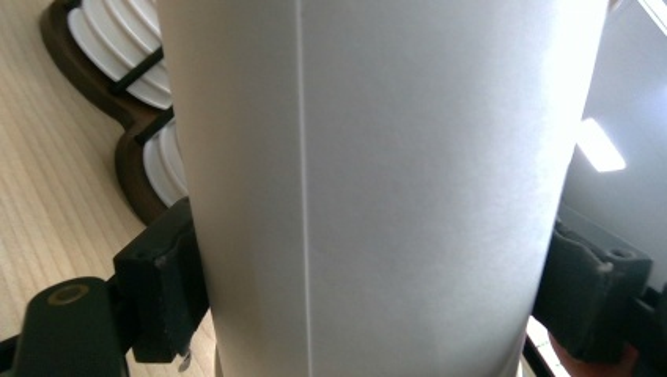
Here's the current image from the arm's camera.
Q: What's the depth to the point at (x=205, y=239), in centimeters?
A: 6.4 centimeters
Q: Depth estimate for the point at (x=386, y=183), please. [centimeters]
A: 4.8 centimeters
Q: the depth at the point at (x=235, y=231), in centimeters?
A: 5.6 centimeters
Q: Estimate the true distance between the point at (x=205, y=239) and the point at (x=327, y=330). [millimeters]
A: 28 millimeters
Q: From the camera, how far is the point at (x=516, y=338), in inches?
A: 2.6 inches
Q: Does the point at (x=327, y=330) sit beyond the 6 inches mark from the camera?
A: no
